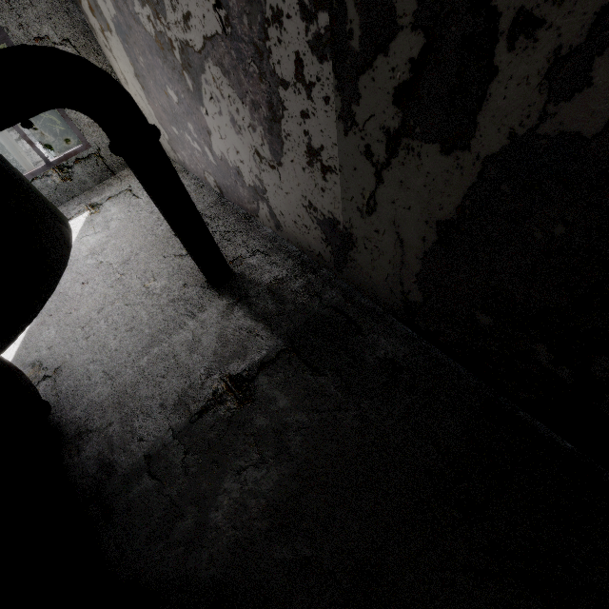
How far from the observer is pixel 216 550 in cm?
423

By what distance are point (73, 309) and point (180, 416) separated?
4157 mm

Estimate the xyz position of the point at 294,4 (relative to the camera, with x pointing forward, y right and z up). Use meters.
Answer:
(3.06, -0.10, 3.02)

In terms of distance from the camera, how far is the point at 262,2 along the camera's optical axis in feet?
11.0

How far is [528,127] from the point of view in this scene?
2262 millimetres

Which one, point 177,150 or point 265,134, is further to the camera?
point 177,150

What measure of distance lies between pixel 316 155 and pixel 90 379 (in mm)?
5964

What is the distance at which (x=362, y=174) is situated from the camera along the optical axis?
3.91m

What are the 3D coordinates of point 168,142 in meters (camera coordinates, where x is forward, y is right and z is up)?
(9.34, -4.16, 4.98)

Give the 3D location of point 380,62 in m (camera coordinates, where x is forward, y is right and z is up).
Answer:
(2.79, 0.69, 2.22)

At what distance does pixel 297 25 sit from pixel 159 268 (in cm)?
589

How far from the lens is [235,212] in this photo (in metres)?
8.20

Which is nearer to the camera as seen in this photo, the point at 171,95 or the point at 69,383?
the point at 69,383

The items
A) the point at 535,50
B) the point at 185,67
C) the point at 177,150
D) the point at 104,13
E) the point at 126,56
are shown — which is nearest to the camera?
the point at 535,50

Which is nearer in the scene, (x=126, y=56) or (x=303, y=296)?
(x=303, y=296)

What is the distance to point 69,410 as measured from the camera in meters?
5.76

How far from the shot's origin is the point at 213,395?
548 centimetres

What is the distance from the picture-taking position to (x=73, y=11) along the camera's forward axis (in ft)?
25.2

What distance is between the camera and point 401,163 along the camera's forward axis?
3.34m

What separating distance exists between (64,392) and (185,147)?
6.75 metres

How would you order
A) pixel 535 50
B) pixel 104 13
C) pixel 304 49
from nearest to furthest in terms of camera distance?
1. pixel 535 50
2. pixel 304 49
3. pixel 104 13

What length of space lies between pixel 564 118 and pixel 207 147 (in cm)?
704

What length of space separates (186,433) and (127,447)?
1067 mm
